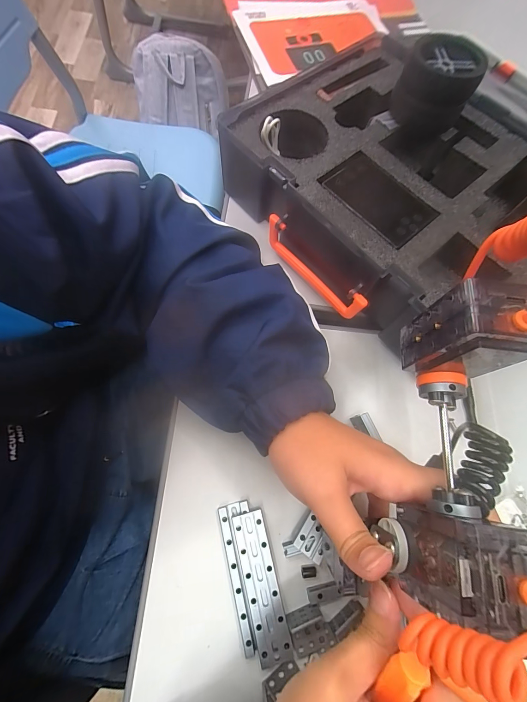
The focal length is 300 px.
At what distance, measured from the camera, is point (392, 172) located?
0.27 meters

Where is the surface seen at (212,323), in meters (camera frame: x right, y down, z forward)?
(-0.036, -0.020, 0.212)

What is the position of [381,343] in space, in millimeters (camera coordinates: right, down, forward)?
(115, -7, 290)

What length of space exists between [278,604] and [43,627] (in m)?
0.29

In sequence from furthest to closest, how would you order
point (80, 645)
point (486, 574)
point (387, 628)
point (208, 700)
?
1. point (80, 645)
2. point (208, 700)
3. point (387, 628)
4. point (486, 574)

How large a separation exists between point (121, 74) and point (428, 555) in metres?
1.72

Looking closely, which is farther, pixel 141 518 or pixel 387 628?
pixel 141 518

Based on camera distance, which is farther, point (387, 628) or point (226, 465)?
point (226, 465)

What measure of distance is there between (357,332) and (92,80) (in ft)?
5.06

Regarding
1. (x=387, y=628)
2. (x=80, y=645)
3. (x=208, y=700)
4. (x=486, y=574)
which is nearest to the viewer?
(x=486, y=574)

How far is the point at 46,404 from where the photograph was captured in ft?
0.77

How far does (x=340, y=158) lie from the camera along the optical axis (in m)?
0.27

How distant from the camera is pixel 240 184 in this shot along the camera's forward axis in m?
0.30

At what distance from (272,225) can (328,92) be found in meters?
0.16

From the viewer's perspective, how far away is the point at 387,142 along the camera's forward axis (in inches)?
11.18

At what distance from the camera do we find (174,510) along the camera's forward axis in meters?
0.23

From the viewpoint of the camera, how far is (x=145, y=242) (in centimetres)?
22.1

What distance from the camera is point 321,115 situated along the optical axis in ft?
0.94

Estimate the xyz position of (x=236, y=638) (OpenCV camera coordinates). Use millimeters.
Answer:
(-19, 204, 211)

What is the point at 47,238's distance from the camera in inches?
6.74

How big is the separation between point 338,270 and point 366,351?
0.274 feet

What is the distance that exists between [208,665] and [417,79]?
0.49 m

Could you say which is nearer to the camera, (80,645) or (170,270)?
(170,270)
